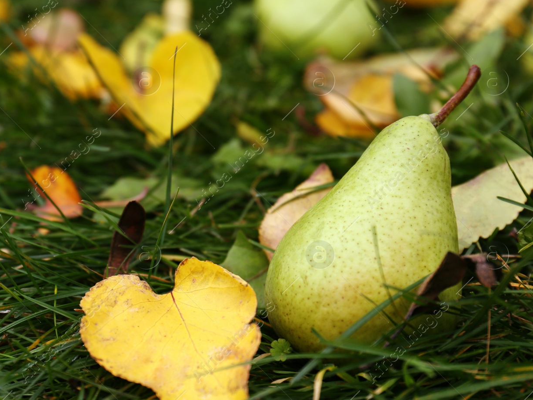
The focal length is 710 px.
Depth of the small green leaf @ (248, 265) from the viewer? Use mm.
Roughly 274 millimetres.
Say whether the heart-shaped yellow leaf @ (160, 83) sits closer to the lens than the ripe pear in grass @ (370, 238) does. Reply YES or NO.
NO
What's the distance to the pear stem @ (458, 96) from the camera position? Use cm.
Its depth is about 25.0 centimetres.
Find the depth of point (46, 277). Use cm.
It's roughly 27.4 centimetres from the lens.
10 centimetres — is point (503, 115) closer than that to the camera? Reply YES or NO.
NO
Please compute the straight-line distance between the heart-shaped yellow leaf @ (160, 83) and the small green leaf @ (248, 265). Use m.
About 0.136 metres, straight-line.
